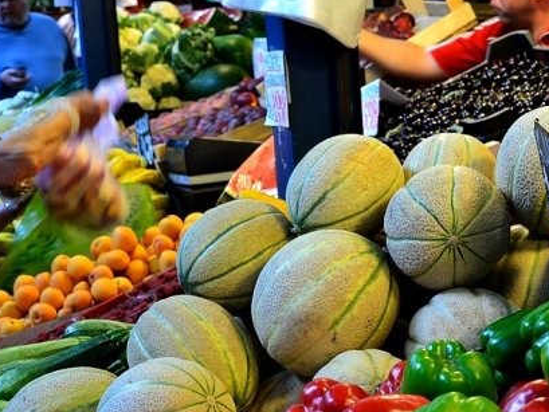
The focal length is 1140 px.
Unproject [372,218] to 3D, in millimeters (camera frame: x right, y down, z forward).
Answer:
(212, 26, 2452)

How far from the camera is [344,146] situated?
251 centimetres

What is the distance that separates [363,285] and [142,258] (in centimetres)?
192

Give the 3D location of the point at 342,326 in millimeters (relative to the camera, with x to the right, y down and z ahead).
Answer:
(133, 235, 2208)

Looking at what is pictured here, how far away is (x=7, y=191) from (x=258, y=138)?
129cm

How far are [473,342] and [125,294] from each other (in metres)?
1.73

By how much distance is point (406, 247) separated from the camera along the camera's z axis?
7.38 ft

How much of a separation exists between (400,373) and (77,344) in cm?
109

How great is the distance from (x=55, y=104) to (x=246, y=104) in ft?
9.24

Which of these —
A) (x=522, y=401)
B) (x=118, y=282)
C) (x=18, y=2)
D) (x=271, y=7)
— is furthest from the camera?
(x=18, y=2)

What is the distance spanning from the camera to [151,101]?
7127 millimetres

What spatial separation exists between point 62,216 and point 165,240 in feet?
4.21

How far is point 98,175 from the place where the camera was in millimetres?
2809

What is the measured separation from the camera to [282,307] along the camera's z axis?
2243 mm

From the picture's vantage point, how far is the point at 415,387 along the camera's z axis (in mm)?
1769

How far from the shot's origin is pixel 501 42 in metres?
4.73

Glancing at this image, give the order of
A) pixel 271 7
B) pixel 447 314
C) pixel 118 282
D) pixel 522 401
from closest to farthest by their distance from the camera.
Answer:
pixel 522 401 < pixel 447 314 < pixel 271 7 < pixel 118 282

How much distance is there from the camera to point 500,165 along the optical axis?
7.68 feet

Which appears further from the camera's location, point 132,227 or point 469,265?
point 132,227

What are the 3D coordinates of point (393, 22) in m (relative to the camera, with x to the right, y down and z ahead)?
(0.69, -1.06, 6.55)

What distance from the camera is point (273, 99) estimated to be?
3206mm

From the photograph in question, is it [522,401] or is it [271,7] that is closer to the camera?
[522,401]
